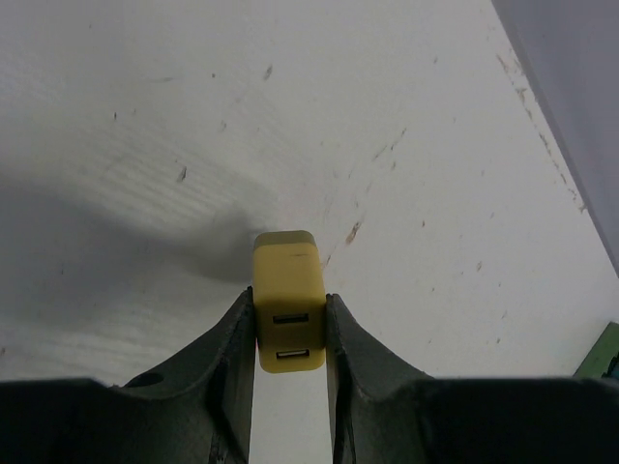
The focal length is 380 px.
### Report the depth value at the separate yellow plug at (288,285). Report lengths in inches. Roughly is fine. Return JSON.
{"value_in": 5}

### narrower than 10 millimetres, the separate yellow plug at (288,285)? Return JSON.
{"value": false}

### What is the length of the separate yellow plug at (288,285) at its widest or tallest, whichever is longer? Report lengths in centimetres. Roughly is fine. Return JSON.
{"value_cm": 5}

